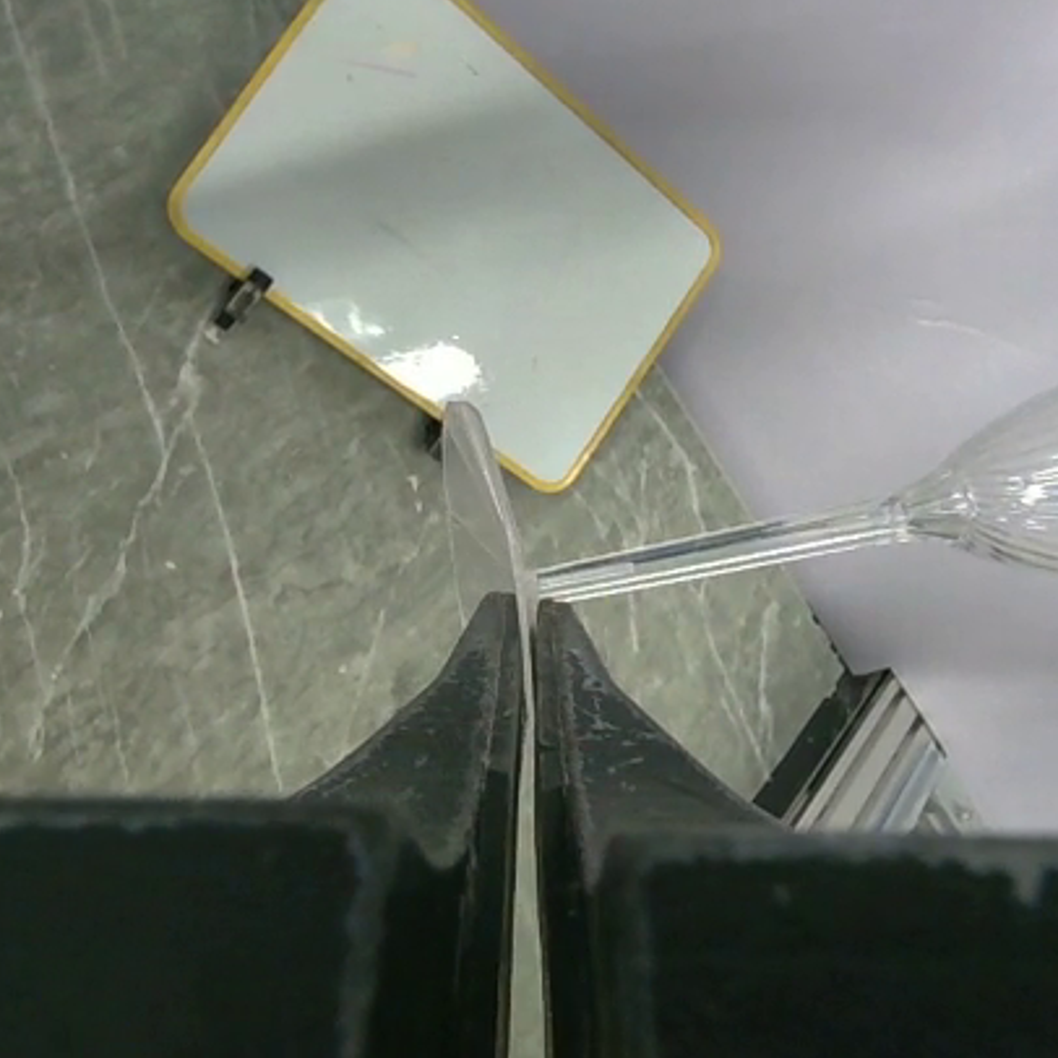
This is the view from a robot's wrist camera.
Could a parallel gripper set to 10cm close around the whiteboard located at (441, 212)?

nope

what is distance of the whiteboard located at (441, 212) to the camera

I'd say 0.614m.

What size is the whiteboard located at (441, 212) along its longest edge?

Around 0.297m, longest side.

